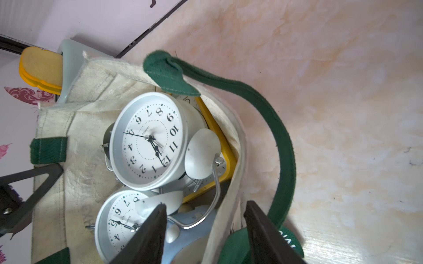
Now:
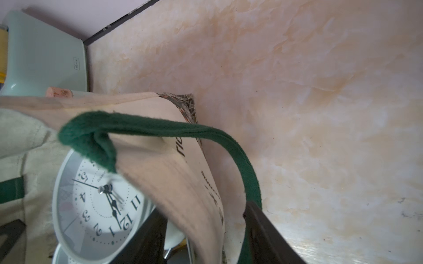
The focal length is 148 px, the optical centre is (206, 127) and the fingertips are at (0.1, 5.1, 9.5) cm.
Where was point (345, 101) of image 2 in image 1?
[343, 66]
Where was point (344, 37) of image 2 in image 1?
[336, 10]
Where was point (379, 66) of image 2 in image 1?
[372, 29]
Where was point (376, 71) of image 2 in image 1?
[370, 34]
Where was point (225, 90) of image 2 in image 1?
[233, 76]
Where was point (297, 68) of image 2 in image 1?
[296, 45]
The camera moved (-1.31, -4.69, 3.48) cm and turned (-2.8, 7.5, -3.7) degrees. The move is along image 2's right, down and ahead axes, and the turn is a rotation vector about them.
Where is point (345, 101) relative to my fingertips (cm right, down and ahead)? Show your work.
In image 1: (343, 66)
Lens distortion: small
Corrected for the turn = (343, 66) rotated by (2.8, -7.5, 3.7) degrees = (316, 72)
Disparity in x = 316 − 345 = -29 px
Pixels from centre = 316 − 206 = 110 px
Depth = (focal length × move right − pixels from centre × move ahead) / disparity = (148 × (-1.31) − 110 × 3.48) / (-29) = (-193.88 − 382.8) / (-29) = -576.68 / (-29) = 19.9 cm
Right of the camera ≈ 18.8 cm
Down from the camera ≈ -3.2 cm
Offset = (right, down, depth) − fingertips = (18.8, -3.2, 19.9) − (0.1, 5.1, 9.5) = (18.7, -8.3, 10.4) cm
Would the fingertips close on that exact spot? no
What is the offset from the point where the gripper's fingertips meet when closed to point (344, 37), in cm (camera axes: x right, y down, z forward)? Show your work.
In image 1: (336, 10)
Lens distortion: small
Corrected for the turn = (336, 10) rotated by (2.8, -7.5, 3.7) degrees = (316, 18)
Disparity in x = 316 − 344 = -28 px
Pixels from centre = 316 − 206 = 110 px
Depth = (focal length × move right − pixels from centre × move ahead) / disparity = (148 × (-1.31) − 110 × 3.48) / (-28) = (-193.88 − 382.8) / (-28) = -576.68 / (-28) = 20.6 cm
Right of the camera ≈ 19.3 cm
Down from the camera ≈ -11.6 cm
Offset = (right, down, depth) − fingertips = (19.3, -11.6, 20.6) − (0.1, 5.1, 9.5) = (19.2, -16.7, 11.1) cm
Would the fingertips close on that exact spot? no
